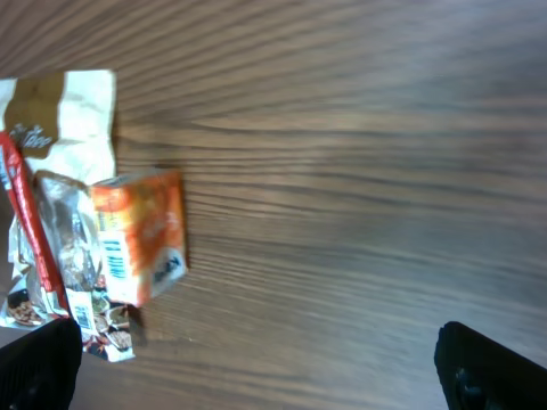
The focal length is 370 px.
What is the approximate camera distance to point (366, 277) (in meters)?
0.197

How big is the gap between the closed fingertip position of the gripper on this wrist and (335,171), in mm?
112

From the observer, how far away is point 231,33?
7.61 inches

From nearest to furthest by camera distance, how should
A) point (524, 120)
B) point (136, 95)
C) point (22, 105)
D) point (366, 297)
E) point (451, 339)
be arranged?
point (451, 339) → point (524, 120) → point (366, 297) → point (136, 95) → point (22, 105)

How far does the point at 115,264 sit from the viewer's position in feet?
0.683

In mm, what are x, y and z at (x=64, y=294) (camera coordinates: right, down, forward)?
(-169, 72, 291)

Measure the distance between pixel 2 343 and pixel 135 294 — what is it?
1.240ft

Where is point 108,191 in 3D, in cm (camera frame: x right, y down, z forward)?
(-8.8, -0.7, 19.4)

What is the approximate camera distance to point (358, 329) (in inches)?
8.21

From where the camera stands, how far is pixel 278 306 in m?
0.230

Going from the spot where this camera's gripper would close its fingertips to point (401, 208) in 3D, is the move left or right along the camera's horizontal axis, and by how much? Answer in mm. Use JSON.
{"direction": "right", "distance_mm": 65}

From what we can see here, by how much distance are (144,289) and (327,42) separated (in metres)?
0.168

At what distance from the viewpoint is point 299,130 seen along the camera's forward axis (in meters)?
0.191

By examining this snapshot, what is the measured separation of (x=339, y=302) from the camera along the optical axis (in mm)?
209

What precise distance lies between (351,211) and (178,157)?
0.375 feet

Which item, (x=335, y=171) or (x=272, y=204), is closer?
(x=335, y=171)

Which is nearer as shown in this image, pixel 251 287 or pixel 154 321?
pixel 251 287

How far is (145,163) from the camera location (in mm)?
249

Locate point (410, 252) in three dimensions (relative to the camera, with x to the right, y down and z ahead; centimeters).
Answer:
(6.7, 2.3, 18.3)

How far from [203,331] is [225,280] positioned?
0.174ft

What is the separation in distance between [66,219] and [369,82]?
230mm

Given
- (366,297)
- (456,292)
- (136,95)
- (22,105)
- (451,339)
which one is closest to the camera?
(451,339)

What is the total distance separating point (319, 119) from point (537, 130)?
9.0cm

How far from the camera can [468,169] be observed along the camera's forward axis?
16.1 cm

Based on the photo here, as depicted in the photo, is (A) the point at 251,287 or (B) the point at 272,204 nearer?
(B) the point at 272,204

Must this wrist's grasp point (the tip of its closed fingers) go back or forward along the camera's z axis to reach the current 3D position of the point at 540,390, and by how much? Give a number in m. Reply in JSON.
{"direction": "back", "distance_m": 0.031}

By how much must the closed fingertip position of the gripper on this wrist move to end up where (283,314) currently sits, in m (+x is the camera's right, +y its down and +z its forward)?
(0.009, 0.034, 0.136)
